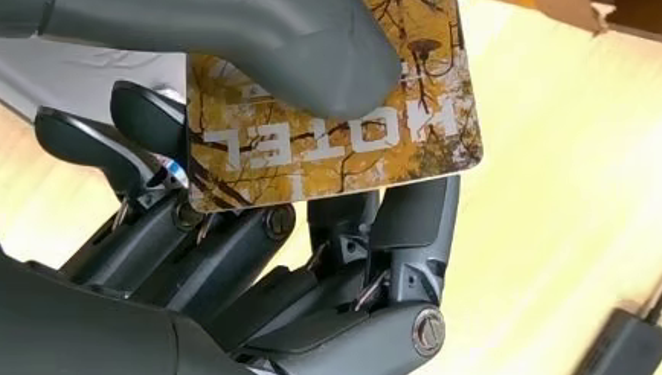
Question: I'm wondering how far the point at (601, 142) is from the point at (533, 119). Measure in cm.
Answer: 5.0 centimeters

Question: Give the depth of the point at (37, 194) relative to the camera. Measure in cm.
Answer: 25.4 centimeters

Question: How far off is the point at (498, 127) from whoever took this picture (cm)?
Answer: 31.2 centimeters

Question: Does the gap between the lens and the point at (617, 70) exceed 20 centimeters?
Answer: yes

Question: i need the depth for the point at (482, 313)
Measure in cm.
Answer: 34.9 centimeters

